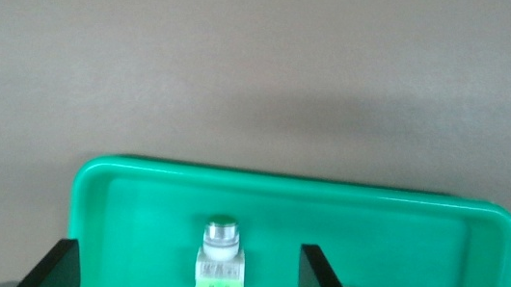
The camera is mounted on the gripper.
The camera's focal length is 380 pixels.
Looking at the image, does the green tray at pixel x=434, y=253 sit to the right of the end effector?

yes

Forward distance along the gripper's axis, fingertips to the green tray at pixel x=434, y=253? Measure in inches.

The forward distance from the fingertips along the gripper's axis to the green tray at pixel x=434, y=253 is 5.1 inches.

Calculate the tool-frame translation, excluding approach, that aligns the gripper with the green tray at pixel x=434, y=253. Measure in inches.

In the gripper frame, pointing the fingers straight at the green tray at pixel x=434, y=253 calls for a shift of 7.4 inches right and 2.1 inches down.

